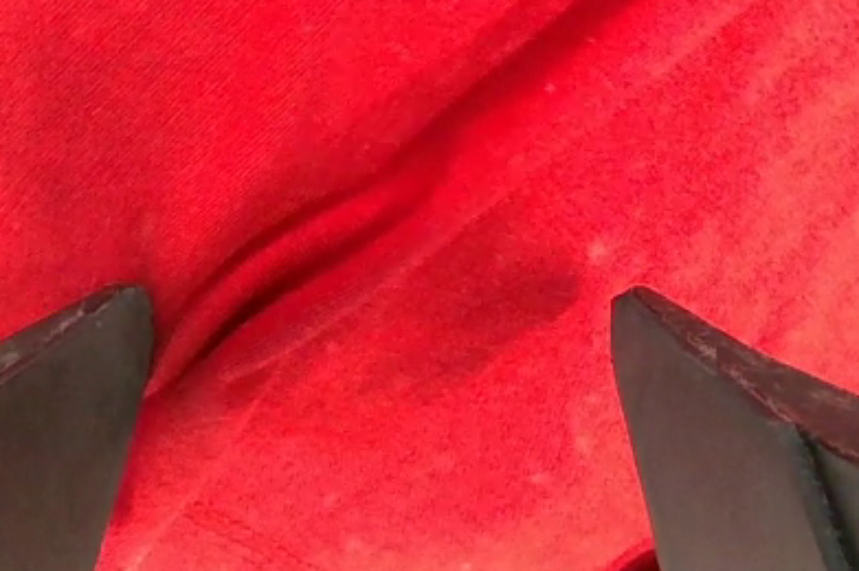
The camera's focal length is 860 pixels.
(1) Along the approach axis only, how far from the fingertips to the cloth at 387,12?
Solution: Estimated 2.4 centimeters.
